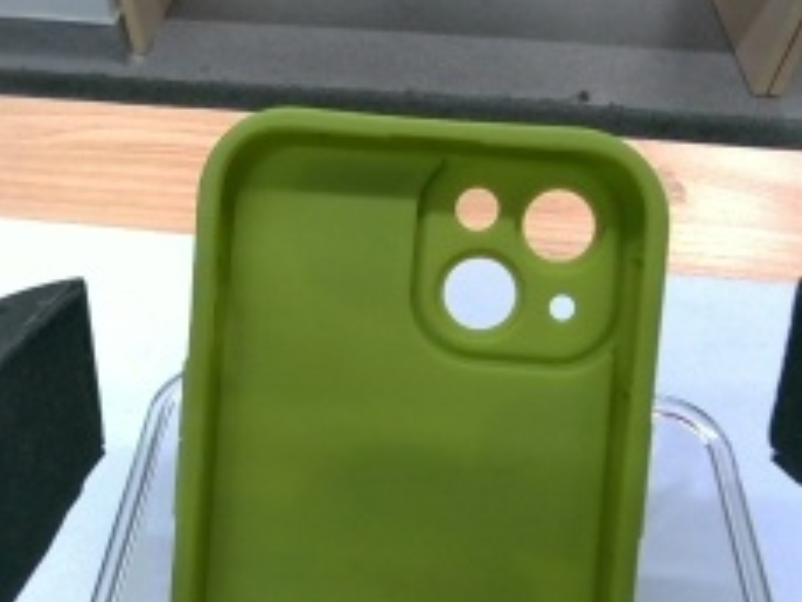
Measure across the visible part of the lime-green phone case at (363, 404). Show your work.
Physical size ≈ 7.7 cm
Edge pixels: (186, 391), (650, 426)
Size in the image = √((650 - 186)² + (426 - 391)²) = 465 px
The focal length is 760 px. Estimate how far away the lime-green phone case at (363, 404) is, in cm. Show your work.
Depth = focal length × physical size / size in the image = 760 × 7.7 / 465 = 12.6 cm
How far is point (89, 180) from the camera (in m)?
0.311
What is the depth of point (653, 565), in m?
0.187
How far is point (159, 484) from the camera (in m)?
0.199
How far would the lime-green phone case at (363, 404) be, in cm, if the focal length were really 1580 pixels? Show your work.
Depth = focal length × physical size / size in the image = 1580 × 7.7 / 465 = 26.2 cm
